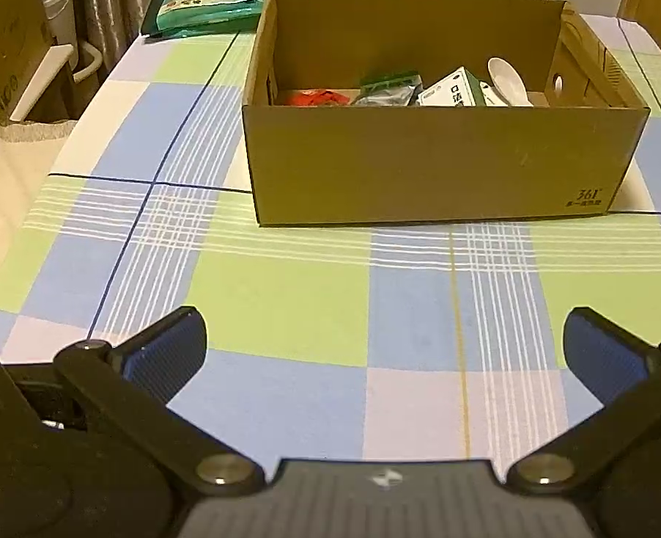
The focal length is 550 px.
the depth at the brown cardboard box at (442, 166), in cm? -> 42.2 centimetres
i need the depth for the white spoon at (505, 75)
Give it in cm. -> 49.5 centimetres
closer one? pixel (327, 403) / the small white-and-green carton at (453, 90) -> pixel (327, 403)
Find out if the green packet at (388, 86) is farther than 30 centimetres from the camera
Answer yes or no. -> yes
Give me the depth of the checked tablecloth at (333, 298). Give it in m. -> 0.432 metres
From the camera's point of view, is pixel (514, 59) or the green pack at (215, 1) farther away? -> the green pack at (215, 1)
